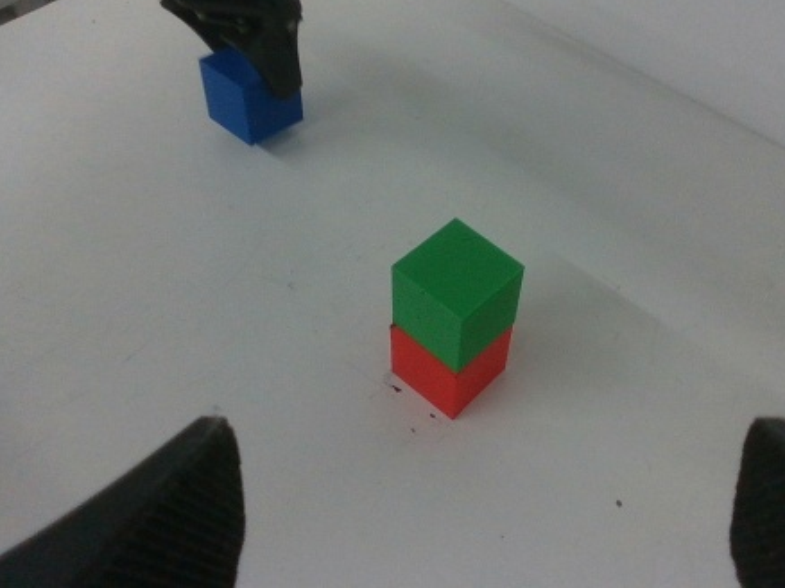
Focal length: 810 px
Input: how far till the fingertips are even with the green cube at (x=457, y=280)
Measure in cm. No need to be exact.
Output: 28 centimetres
